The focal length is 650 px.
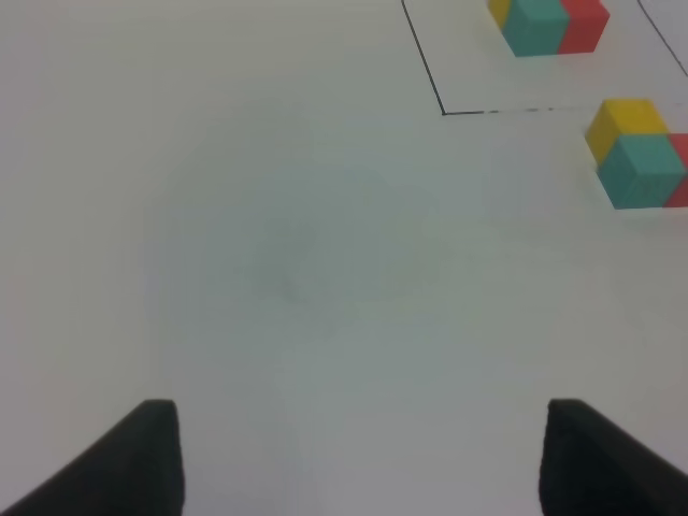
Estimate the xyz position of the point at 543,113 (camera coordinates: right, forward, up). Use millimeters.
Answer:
(160, 542, 123)

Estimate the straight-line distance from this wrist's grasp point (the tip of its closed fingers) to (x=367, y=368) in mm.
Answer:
262

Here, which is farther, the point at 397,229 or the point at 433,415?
the point at 397,229

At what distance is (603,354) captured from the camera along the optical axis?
40.5cm

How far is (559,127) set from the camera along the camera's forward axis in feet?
1.750

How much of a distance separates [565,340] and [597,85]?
0.271m

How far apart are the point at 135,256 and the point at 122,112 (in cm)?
14.0

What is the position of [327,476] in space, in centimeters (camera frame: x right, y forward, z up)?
(-1.2, 34.3, -11.2)

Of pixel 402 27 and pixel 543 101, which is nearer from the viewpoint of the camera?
pixel 543 101

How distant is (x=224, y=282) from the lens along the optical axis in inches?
16.18

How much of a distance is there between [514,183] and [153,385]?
0.293 m

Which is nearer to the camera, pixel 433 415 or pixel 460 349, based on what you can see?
pixel 433 415

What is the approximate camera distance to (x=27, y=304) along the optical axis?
0.388 meters

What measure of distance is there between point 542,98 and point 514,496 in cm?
34.2

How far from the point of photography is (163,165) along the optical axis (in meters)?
0.467

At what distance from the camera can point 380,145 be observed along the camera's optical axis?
50.1 centimetres

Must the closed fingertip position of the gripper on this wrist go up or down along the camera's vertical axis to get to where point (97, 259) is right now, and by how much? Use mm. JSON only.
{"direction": "up", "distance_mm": 32}

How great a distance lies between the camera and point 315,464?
34.6 centimetres

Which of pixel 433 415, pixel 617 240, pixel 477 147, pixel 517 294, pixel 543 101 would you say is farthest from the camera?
pixel 543 101

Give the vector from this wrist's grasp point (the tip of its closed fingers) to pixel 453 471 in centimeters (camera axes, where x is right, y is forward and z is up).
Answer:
(5.2, 22.7, -8.2)

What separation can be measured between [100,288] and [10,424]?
0.301 feet

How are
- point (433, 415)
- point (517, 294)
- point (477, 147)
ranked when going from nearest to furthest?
point (433, 415) → point (517, 294) → point (477, 147)

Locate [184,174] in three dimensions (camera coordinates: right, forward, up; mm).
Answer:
(-117, 463, 62)

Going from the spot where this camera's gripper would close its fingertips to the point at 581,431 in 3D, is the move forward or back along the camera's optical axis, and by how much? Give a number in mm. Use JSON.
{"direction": "back", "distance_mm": 18}

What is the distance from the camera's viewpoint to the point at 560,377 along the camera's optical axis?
15.45 inches

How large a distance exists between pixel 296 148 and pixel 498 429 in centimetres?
24.9

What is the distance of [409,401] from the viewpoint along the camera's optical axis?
373 millimetres
